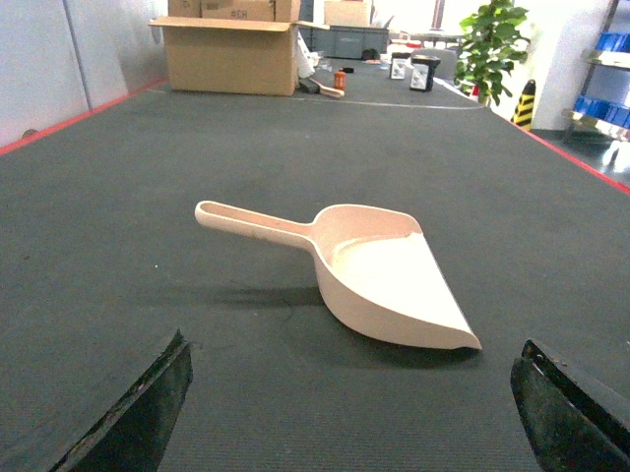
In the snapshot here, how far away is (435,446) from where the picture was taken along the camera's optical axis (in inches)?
11.64

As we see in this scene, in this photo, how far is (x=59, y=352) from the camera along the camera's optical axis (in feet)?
1.166

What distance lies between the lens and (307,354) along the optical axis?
36.9cm

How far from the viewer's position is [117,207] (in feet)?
2.013

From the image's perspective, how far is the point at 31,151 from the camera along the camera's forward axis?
821 mm

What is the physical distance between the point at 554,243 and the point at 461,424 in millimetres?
386

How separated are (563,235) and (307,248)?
43.9 centimetres

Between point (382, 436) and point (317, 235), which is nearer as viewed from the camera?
point (382, 436)

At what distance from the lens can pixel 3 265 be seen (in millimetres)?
468

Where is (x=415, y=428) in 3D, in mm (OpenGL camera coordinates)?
(74, -144, -308)

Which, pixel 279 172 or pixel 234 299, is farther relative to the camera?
pixel 279 172

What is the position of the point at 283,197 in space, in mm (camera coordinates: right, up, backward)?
(-65, 83, -682)

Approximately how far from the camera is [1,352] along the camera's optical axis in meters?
0.353

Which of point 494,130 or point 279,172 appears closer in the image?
point 279,172

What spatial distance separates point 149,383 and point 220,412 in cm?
25.7

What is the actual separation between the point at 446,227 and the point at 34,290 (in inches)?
21.33

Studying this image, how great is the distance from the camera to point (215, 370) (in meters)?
0.347

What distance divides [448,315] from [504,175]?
1.797 ft

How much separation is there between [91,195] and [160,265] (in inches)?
10.79

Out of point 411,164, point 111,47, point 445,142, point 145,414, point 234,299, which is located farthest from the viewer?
point 111,47

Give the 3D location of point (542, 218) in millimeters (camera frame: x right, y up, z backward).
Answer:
(372, 45, -661)

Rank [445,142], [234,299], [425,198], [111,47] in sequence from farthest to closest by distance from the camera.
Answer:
[111,47] → [445,142] → [425,198] → [234,299]

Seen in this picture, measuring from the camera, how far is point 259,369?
0.351 metres
